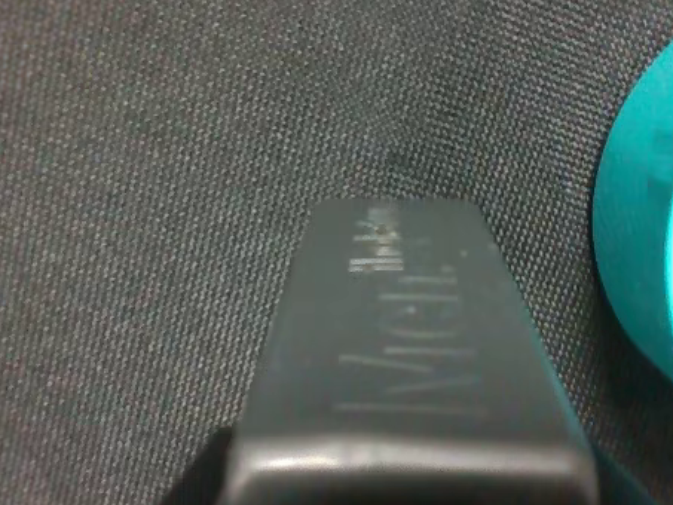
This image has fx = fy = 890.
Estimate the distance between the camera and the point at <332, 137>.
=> 21.1 cm
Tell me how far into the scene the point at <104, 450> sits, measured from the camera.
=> 22.5 cm
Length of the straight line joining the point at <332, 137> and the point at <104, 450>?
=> 9.6 cm
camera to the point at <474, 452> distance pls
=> 8.0 cm
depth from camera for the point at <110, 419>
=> 22.3 cm
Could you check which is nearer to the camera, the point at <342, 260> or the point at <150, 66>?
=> The point at <342, 260>
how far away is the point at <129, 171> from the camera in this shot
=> 21.2 cm
